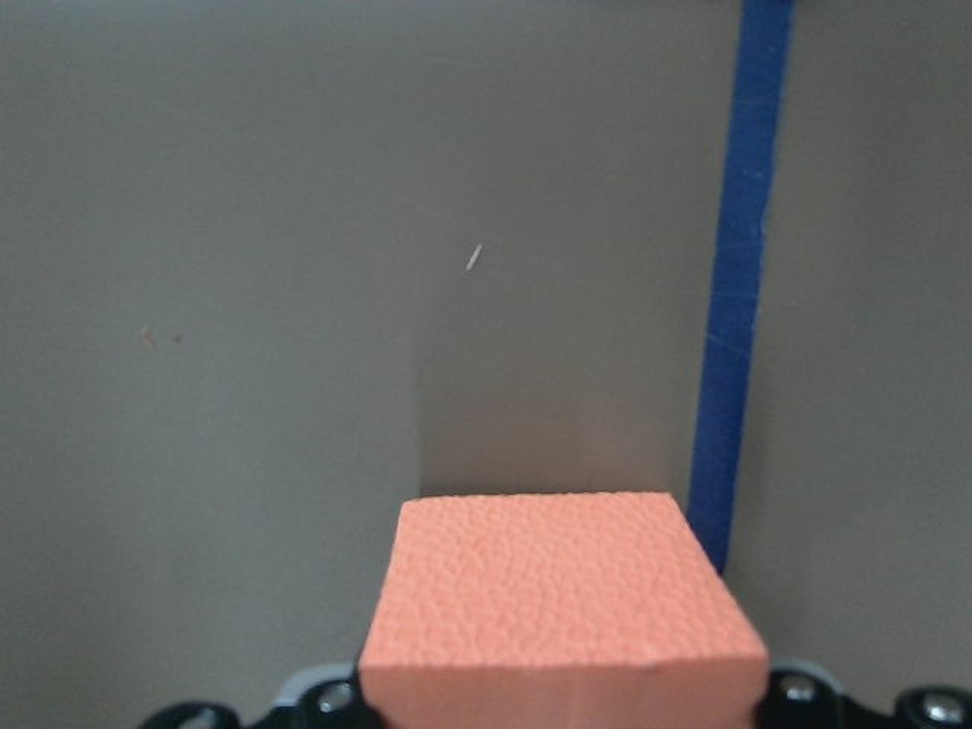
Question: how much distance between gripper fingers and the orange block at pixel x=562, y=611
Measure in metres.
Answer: 0.051

